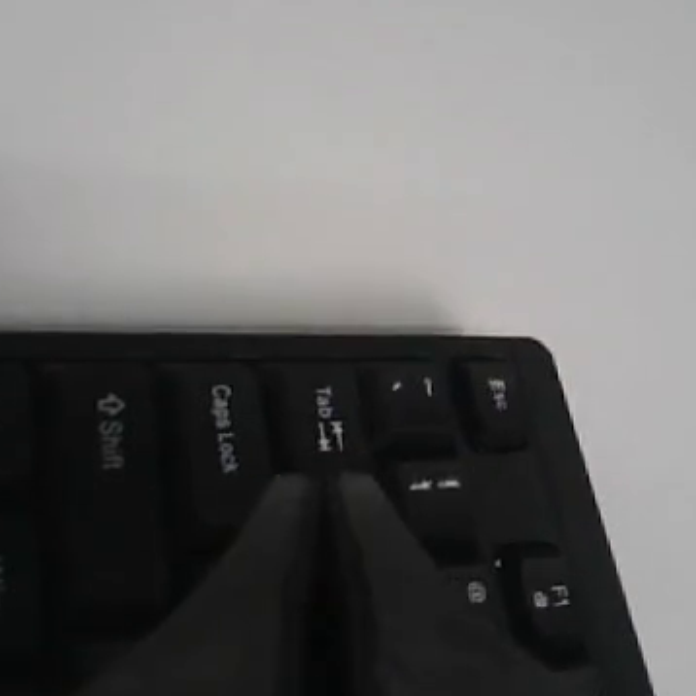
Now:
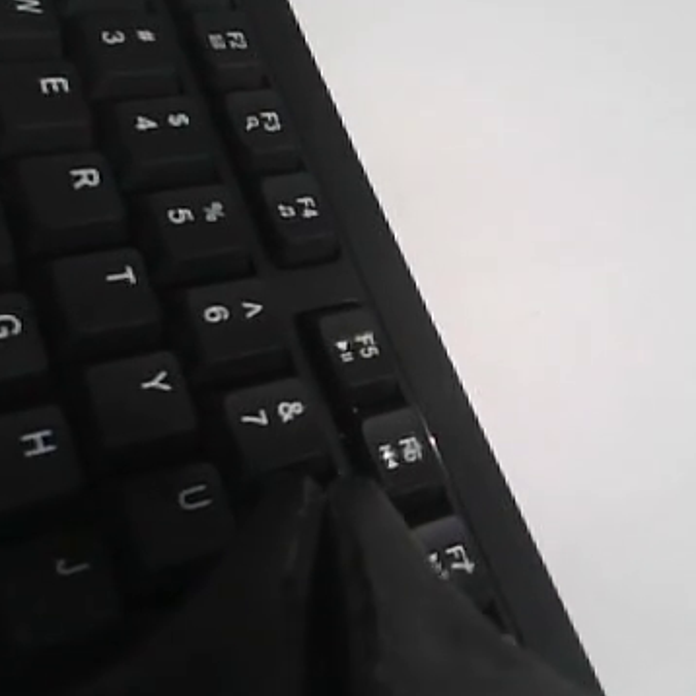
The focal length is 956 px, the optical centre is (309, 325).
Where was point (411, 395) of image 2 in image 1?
moved
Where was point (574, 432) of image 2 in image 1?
out of view
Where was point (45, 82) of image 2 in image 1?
out of view
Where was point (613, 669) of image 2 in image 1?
out of view
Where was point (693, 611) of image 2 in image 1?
out of view
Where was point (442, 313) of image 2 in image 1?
out of view
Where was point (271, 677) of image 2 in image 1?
on the gripper
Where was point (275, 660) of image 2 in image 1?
on the gripper
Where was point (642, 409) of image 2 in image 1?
out of view
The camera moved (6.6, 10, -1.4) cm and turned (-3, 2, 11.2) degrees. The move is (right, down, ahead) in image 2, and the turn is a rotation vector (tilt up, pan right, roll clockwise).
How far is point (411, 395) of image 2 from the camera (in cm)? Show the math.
Match in image 1: it moved, so can't triangulate
Depth: about 16.0 cm
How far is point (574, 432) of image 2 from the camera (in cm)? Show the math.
Match in image 1: out of view, so can't triangulate
Depth: about 20.0 cm
